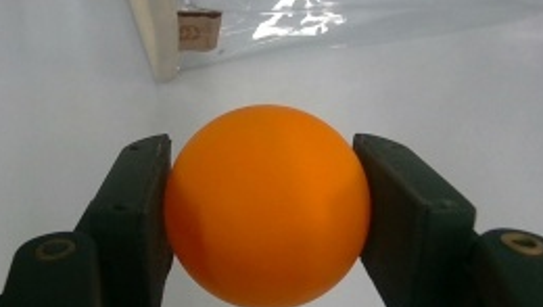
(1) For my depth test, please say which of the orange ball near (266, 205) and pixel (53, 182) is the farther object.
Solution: Looks like pixel (53, 182).
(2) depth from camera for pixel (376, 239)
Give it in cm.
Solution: Roughly 9.5 centimetres.
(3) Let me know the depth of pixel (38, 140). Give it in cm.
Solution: I'd say 22.5 centimetres.
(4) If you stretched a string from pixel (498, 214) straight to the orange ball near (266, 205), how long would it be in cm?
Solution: Roughly 19.3 centimetres in a straight line.
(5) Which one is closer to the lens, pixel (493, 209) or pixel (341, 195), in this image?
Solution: Pixel (341, 195), it seems.
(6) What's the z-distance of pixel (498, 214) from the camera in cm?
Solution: 23.9 centimetres from the camera.
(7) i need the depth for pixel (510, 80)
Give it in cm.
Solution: It's about 24.4 centimetres away.
